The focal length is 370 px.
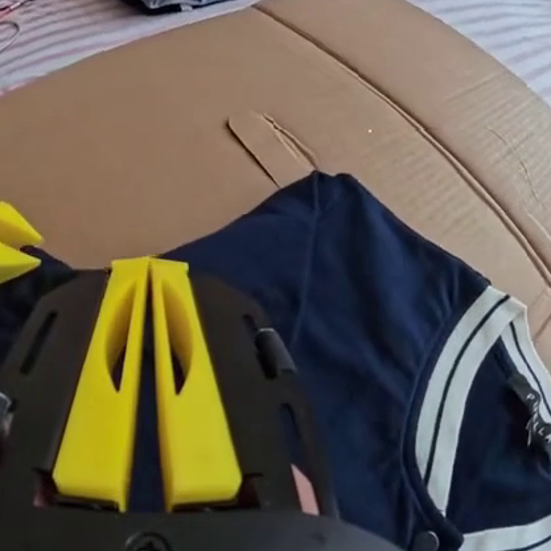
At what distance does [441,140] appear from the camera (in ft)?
2.196

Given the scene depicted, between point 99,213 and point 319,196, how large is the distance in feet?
1.051

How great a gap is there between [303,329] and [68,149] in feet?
1.564

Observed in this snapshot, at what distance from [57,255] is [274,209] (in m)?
0.310

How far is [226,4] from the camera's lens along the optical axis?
0.869 meters

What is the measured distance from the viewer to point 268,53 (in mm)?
727

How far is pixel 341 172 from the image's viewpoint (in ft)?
1.845

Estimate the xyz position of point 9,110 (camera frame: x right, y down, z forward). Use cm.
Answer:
(-51.1, -34.4, 56.7)

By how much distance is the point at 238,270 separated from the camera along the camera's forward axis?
1.519 feet

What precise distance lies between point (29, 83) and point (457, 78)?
96.6 cm

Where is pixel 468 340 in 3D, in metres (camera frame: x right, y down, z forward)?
(0.264, 0.084, 0.483)

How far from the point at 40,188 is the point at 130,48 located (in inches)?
16.73

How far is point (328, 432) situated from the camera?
0.404 metres

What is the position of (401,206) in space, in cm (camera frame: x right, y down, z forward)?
(20.1, -10.4, 58.3)

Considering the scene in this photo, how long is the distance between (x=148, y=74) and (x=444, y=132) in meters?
0.591

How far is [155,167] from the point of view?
0.544 m

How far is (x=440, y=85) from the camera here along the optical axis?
0.754 metres

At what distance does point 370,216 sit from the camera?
21.22 inches

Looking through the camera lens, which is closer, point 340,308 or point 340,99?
point 340,308
